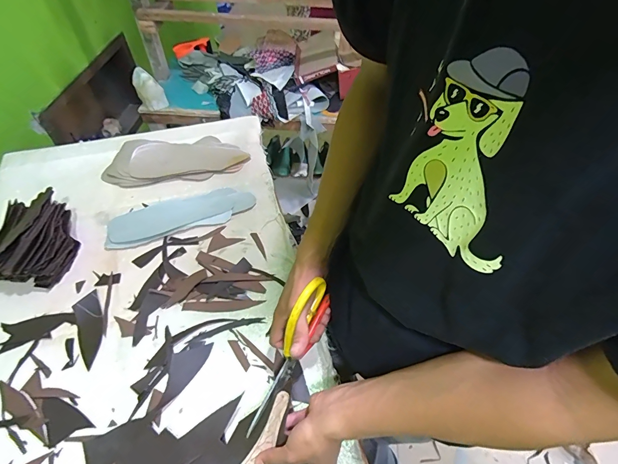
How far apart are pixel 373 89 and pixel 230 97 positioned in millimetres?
839

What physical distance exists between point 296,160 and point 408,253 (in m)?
1.233

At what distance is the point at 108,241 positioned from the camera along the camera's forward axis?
67.8cm

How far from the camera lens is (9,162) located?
801mm

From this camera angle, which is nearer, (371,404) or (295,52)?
(371,404)

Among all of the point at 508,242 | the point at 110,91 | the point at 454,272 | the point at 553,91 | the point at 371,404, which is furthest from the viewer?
the point at 110,91

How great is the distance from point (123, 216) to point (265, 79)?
2.148 feet

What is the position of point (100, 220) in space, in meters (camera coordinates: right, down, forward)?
(-0.431, -0.023, 0.720)

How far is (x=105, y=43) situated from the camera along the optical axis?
55.50 inches

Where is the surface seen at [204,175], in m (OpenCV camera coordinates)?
(-0.241, -0.130, 0.804)

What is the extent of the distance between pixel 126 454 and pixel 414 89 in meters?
0.556

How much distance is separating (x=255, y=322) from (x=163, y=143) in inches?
19.66

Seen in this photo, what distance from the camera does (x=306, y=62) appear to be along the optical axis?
1177 mm

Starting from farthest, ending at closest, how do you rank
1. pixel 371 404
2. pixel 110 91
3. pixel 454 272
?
pixel 110 91 > pixel 371 404 > pixel 454 272

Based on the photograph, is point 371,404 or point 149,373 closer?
point 371,404

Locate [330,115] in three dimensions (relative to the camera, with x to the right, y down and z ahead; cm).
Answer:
(6.9, -37.6, 112.5)

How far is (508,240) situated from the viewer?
0.227m

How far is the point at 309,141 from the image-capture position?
1.187 metres

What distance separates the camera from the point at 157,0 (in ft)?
3.746

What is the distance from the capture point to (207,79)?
1.185m

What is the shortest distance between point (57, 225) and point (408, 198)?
2.068ft

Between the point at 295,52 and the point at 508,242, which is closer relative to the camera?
the point at 508,242

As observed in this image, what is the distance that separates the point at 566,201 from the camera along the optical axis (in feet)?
0.607
